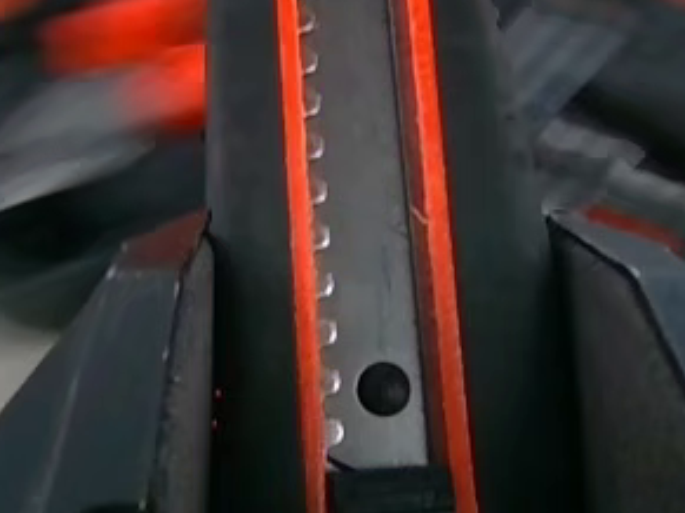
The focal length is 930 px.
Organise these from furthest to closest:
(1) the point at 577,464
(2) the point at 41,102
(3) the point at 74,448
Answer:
(2) the point at 41,102 → (1) the point at 577,464 → (3) the point at 74,448

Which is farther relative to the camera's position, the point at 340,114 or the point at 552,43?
the point at 552,43

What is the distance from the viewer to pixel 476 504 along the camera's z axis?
0.079m

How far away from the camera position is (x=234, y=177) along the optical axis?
89mm

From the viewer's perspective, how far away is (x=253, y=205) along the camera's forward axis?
0.088 meters

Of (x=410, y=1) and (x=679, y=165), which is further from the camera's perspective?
(x=679, y=165)

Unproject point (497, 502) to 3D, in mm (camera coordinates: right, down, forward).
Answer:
(13, 20, 79)

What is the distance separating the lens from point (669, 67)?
0.810ft

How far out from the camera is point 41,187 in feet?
0.627

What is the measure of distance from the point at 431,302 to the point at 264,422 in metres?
0.019

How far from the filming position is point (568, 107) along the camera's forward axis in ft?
0.765

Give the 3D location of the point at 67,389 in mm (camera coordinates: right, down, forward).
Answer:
(-19, 9, 65)

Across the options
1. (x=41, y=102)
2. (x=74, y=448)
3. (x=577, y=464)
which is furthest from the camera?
(x=41, y=102)

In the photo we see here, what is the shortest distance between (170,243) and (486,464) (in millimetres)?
34

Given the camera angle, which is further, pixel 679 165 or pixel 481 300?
pixel 679 165

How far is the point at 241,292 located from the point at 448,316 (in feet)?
0.061

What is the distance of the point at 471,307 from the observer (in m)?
0.084

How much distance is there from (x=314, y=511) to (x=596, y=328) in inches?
1.09

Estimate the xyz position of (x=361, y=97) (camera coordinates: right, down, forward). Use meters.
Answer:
(0.002, -0.016, 0.095)

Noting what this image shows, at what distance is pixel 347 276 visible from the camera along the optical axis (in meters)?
0.089

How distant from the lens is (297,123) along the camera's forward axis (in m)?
0.092

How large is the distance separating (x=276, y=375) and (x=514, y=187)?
0.029m
